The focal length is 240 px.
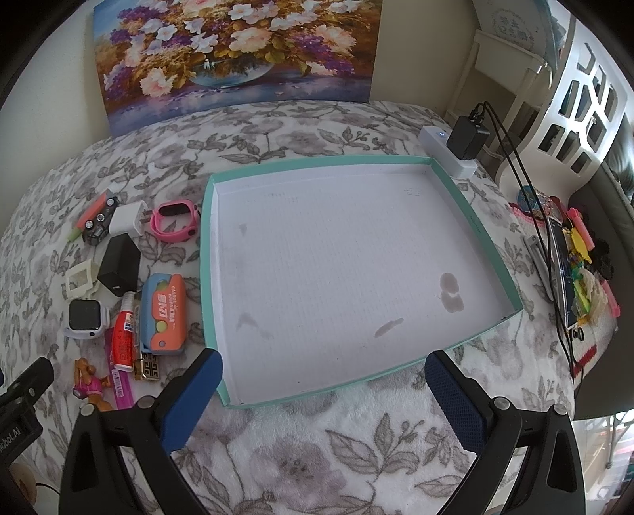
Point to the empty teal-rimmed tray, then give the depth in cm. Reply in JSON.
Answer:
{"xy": [476, 222], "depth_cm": 23.9}

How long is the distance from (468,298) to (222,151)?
0.36 meters

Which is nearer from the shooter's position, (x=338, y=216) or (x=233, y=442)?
(x=233, y=442)

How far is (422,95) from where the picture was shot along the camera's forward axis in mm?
442

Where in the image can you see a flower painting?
(238, 56)

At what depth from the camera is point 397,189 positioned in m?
0.28

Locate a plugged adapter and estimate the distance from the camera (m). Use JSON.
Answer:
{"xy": [456, 149], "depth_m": 0.293}

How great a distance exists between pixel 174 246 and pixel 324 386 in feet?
0.66

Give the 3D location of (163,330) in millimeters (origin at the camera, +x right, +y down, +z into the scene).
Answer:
(-124, 40, 159)

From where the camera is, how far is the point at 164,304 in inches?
6.63

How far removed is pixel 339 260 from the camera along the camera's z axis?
0.22m

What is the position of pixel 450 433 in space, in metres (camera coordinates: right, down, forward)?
(0.112, 0.134, 0.159)

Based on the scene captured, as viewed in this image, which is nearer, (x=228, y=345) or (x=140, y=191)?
(x=228, y=345)

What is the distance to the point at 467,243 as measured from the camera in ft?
0.82

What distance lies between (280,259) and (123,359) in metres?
0.17

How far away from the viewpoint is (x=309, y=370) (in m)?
0.18

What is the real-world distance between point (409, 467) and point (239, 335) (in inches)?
7.09

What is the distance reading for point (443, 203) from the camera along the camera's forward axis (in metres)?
0.28

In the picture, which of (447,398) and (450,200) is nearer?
(447,398)

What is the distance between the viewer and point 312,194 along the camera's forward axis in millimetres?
258
